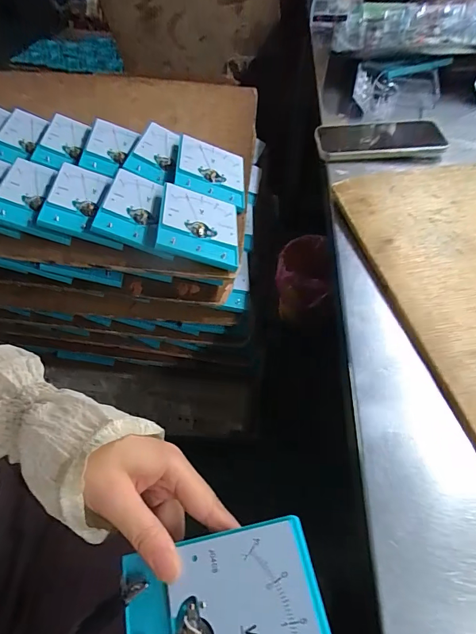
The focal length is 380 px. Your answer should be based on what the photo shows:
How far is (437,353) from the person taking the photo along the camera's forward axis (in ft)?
1.043

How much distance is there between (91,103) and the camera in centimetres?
70.4

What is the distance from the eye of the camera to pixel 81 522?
0.724ft

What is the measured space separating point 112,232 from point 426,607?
1.407ft

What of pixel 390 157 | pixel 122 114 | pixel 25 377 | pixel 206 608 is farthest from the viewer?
pixel 122 114

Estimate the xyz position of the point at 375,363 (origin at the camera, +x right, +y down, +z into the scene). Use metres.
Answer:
(0.111, 0.039, 0.317)

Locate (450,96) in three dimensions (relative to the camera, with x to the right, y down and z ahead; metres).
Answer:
(0.320, -0.333, 0.624)

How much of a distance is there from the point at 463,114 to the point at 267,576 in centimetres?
69.0

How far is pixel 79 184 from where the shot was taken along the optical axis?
475 mm

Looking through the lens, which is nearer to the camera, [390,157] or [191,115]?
[390,157]

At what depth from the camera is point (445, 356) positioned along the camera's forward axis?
0.316 m

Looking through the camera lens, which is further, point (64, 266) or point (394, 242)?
point (64, 266)

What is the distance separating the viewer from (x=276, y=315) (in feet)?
3.711

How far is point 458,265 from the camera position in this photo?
381mm

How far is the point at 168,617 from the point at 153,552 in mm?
35

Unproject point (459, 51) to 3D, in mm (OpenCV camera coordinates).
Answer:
(327, -394, 618)

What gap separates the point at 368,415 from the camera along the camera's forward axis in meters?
0.289

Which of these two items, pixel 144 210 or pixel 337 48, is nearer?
pixel 144 210

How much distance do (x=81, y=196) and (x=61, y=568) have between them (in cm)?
41.5

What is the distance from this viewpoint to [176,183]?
481mm

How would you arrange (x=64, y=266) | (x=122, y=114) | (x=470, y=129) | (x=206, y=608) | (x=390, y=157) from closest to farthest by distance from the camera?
(x=206, y=608)
(x=64, y=266)
(x=390, y=157)
(x=470, y=129)
(x=122, y=114)

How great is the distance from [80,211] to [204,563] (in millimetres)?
399

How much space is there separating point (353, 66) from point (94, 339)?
58.2 centimetres
